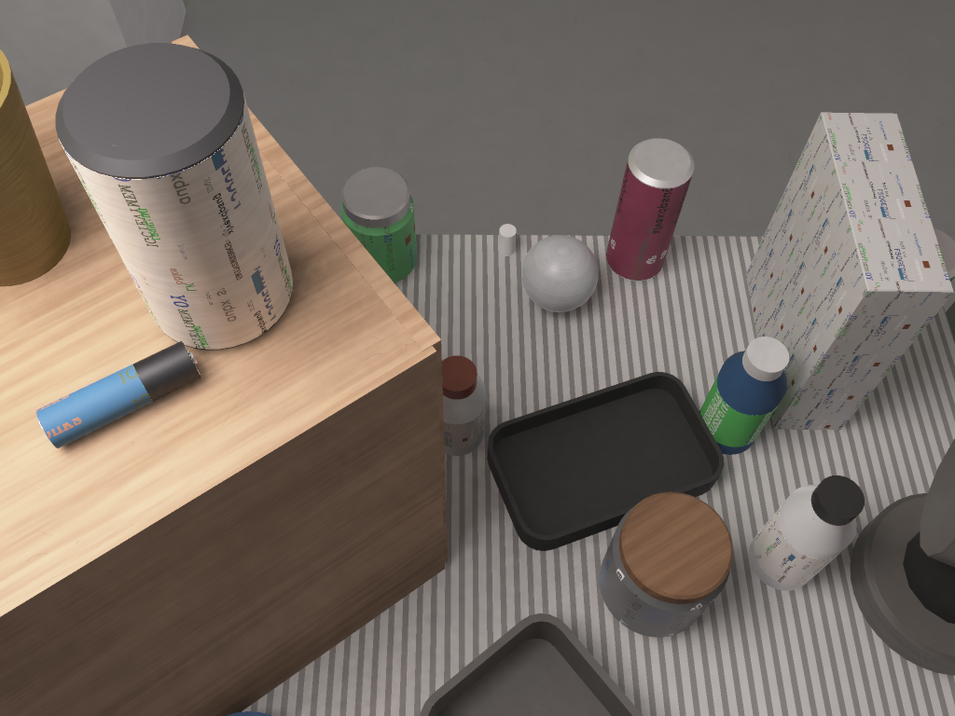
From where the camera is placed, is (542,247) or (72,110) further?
(542,247)

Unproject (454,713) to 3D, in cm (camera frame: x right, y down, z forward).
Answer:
(-1.6, 24.8, 63.5)

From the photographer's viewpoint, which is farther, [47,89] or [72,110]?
[47,89]

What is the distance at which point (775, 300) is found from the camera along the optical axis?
2.472 feet

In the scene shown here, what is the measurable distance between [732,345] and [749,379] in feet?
0.46

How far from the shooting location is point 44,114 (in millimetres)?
484

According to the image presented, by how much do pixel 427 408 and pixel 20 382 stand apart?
185mm

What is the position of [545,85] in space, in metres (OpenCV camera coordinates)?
(0.140, -0.563, 1.881)

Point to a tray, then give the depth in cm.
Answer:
(601, 459), 73.5 cm

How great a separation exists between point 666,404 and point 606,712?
253 mm

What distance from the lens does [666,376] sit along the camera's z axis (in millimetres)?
750

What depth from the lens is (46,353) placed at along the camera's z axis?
16.12 inches

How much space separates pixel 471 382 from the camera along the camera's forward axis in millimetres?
662

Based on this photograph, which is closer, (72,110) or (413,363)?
(72,110)

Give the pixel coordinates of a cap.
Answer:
[506, 240]

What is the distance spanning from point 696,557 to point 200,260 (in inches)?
15.38

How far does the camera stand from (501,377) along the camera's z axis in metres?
0.78

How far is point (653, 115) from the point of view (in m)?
1.84

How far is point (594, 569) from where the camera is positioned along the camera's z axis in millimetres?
692
